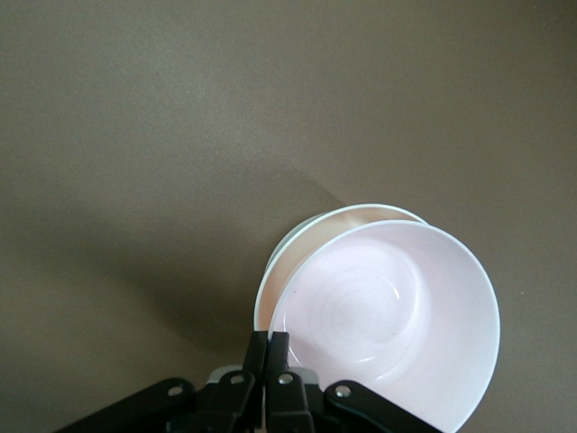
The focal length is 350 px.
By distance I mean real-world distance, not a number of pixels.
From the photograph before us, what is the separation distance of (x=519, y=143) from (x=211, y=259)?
0.236 meters

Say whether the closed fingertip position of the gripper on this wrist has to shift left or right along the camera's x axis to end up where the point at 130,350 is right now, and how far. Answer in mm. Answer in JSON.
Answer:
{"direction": "left", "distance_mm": 89}

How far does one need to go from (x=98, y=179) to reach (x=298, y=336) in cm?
14.8

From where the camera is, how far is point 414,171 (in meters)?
0.241

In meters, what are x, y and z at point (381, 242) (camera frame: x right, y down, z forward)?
(0.051, 0.012, 0.198)

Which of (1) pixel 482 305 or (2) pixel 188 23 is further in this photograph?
(2) pixel 188 23

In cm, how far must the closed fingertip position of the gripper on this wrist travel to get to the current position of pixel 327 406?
6.1

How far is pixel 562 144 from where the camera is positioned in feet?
0.862

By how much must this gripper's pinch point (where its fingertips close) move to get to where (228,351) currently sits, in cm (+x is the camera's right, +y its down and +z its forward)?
(-3.0, 2.2, 6.1)

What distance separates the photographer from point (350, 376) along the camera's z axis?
20.4 cm

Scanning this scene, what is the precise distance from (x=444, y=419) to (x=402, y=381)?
3.0 centimetres

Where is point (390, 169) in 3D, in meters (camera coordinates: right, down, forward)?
(0.068, -0.035, 0.238)

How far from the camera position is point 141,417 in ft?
0.316

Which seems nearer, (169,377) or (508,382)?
(169,377)

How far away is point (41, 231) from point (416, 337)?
226 mm

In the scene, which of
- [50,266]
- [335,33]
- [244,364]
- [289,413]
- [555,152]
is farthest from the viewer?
[555,152]

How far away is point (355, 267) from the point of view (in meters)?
0.205

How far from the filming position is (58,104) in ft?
0.637

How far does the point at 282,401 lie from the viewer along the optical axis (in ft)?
0.337

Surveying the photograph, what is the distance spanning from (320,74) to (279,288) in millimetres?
137

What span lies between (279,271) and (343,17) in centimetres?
16.6

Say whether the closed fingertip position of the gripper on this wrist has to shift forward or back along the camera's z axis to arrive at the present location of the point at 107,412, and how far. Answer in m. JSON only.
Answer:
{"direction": "back", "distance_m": 0.066}

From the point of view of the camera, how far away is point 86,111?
0.197 m

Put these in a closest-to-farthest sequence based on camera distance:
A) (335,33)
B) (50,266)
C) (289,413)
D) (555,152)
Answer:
(289,413)
(50,266)
(335,33)
(555,152)

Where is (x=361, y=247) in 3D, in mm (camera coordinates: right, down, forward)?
(41, 16, 202)

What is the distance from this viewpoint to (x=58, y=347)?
205 millimetres

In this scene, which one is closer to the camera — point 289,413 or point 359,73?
point 289,413
